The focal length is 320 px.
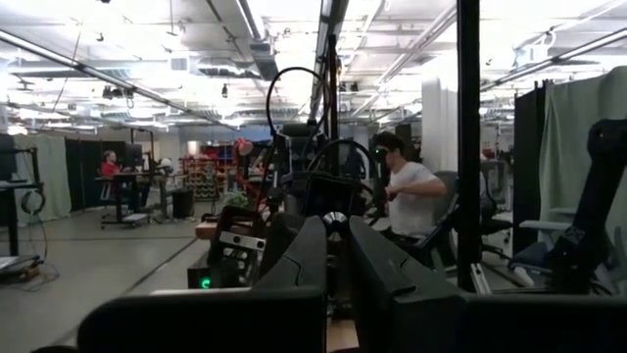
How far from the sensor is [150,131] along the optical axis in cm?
541.6

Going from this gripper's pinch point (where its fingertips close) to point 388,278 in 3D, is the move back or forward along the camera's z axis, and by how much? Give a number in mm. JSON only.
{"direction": "back", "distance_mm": 44}

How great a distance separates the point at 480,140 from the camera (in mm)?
652

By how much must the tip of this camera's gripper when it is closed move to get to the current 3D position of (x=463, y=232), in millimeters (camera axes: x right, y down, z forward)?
(304, 95, 560)

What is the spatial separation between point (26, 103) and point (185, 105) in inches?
92.33

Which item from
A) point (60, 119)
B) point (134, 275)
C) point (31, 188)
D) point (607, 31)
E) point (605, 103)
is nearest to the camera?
point (605, 103)

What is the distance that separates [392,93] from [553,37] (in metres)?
2.19

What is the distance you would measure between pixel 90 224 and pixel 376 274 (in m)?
6.54

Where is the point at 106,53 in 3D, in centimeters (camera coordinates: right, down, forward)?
(-309.9, -186.1, 464.7)

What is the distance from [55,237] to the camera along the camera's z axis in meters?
4.65

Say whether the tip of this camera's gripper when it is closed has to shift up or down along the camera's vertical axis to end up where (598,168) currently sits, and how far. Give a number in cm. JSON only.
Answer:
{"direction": "up", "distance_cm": 4.1}

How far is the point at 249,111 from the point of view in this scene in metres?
5.49

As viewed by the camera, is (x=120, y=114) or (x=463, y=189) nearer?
(x=463, y=189)

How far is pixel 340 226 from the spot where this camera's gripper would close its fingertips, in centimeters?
1.1

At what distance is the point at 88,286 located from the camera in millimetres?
2979

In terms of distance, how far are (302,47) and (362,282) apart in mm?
4902

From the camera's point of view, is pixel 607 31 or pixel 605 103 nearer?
pixel 605 103

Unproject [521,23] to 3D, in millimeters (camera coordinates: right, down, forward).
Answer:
(2546, -1928, 3874)

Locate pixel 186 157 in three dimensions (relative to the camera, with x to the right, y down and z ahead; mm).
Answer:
(-2189, -370, 5372)

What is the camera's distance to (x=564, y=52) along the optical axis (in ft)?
13.75

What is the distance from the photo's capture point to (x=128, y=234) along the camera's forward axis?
478.8 centimetres

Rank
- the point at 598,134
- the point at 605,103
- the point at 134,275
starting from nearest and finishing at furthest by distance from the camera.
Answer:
1. the point at 598,134
2. the point at 605,103
3. the point at 134,275

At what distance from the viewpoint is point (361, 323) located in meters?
0.08

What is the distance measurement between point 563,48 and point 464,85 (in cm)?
493.3

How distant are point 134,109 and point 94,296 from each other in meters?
3.70

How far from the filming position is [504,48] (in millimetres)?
4472

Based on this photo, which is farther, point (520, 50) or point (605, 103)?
point (520, 50)
